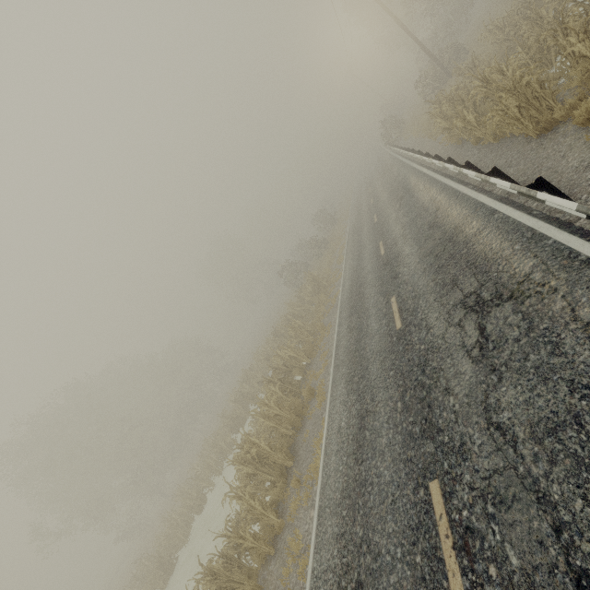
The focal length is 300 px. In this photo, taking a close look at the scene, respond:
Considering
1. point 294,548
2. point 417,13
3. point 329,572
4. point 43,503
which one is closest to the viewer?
point 329,572

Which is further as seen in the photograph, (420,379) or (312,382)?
(312,382)

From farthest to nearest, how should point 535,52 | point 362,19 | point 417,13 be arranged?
point 362,19
point 417,13
point 535,52

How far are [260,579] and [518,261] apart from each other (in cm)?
979

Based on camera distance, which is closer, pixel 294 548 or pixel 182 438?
pixel 294 548

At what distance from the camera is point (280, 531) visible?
8.09 m

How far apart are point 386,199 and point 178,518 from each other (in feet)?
80.3

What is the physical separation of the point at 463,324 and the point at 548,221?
2.43 metres

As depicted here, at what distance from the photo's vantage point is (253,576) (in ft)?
26.9

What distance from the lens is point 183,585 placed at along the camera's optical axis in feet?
50.8

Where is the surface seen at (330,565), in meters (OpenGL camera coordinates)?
(0.65, -4.97, -5.42)

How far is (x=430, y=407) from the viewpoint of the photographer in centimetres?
529

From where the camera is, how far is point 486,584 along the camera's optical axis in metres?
3.13

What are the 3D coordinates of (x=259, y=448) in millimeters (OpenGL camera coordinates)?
(-1160, -5016, -9641)

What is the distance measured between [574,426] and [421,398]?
252cm

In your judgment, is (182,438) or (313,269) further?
(182,438)
